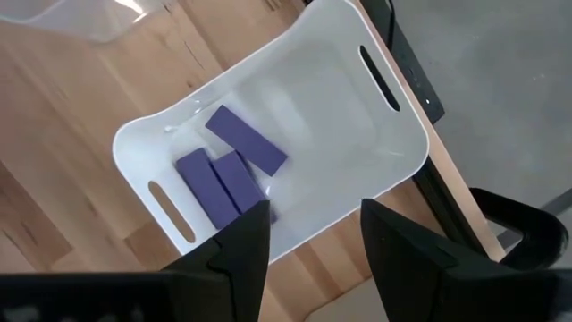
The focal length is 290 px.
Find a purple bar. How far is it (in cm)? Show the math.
Pixel: (231, 169)
Edges: (226, 188), (249, 174)
Size in the image = √((249 − 226)² + (188 − 174)²) = 27 px
Actual size ≈ 2.5 cm
Depth = focal length × actual size / size in the image = 290 × 2.5 / 27 = 26.9 cm
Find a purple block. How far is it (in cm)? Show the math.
Pixel: (255, 148)
Edges: (213, 115), (279, 166)
Size in the image = √((279 − 213)² + (166 − 115)²) = 83 px
Actual size ≈ 7.4 cm
Depth = focal length × actual size / size in the image = 290 × 7.4 / 83 = 25.9 cm
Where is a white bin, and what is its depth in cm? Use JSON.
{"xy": [300, 89], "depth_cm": 27.0}
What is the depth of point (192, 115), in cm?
26.5
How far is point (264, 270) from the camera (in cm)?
9.2
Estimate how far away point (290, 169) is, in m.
0.28
